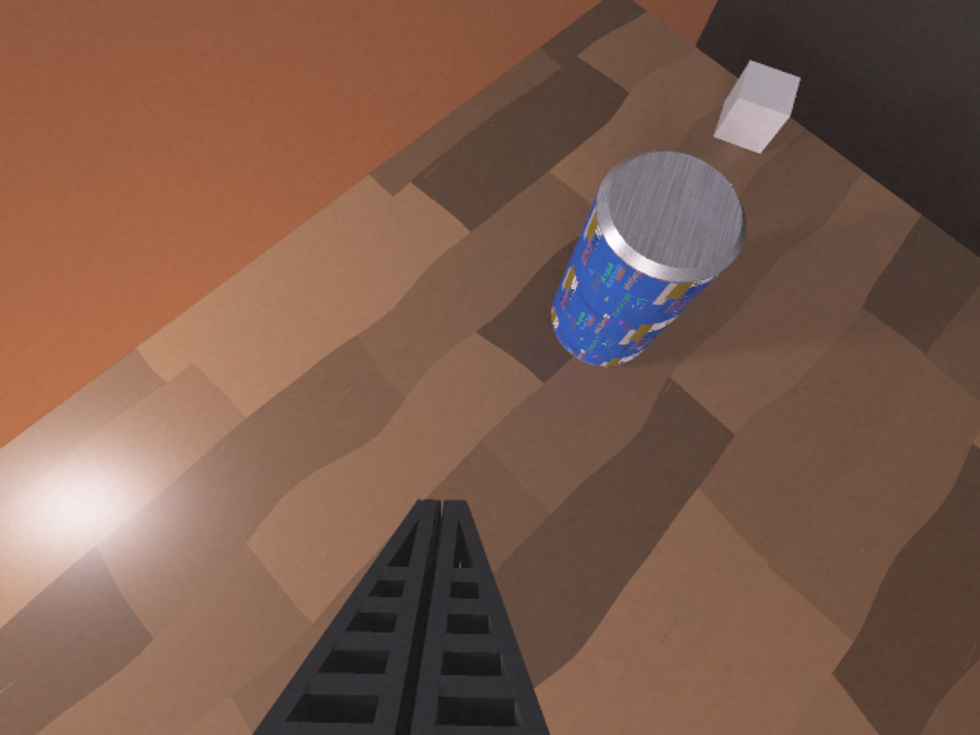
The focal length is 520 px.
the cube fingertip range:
37.3 cm
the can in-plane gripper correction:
right: 7.2 cm, up: 2.5 cm
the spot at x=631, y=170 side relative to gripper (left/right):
right
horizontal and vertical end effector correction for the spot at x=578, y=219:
right: 6.7 cm, up: 0.7 cm
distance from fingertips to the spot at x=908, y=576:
32.3 cm
